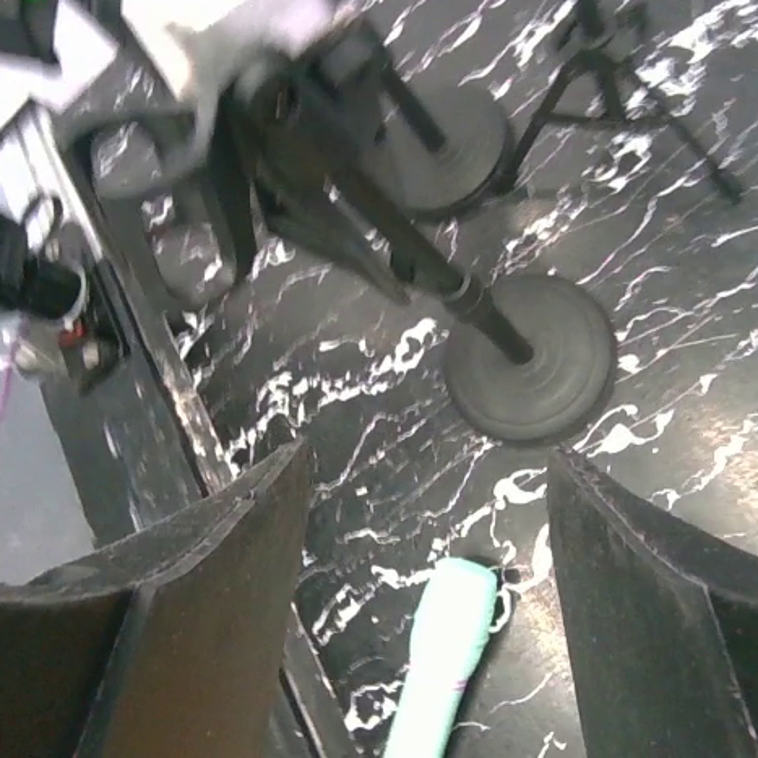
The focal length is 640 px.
Input: Robot self-check: advance 500 millimetres in gripper direction; still short of the stand at [591, 47]?
A. Yes B. No
Output: B
Input: Estimate the left/right move needed to align the gripper with the stand at [591, 47].
A. 89 millimetres left B. 89 millimetres right
Output: B
